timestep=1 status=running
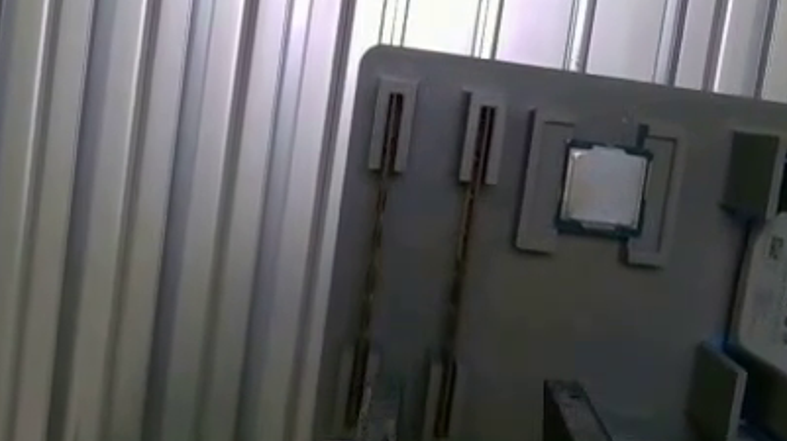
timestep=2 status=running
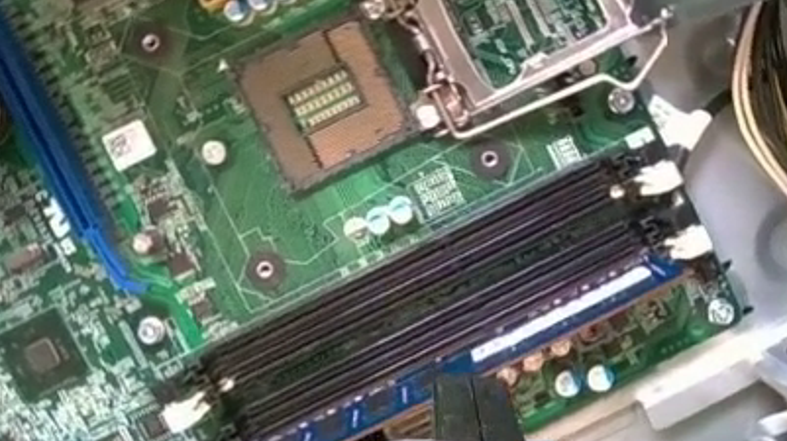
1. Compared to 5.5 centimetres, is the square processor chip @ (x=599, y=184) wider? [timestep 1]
No
